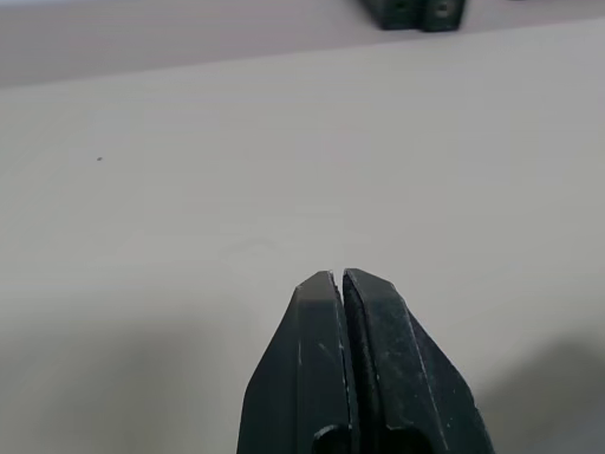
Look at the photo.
Operator: I want to know how far the surface at <529, 356> is from the camera. [m] A rough figure will do.
Robot: 0.19 m.
Operator: So how far away from us is the surface at <324, 350> in this picture? [m] A rough figure will do.
Robot: 0.07 m.
Operator: Estimate how far from the lens the surface at <358, 371> is. [m] A rough figure will do.
Robot: 0.07 m.
Operator: What's the distance to the surface at <300, 303> from the camera position? [m] A rough figure will do.
Robot: 0.08 m.
Operator: What's the depth of the surface at <379, 326> in this frame? [m] A rough figure will do.
Robot: 0.07 m.
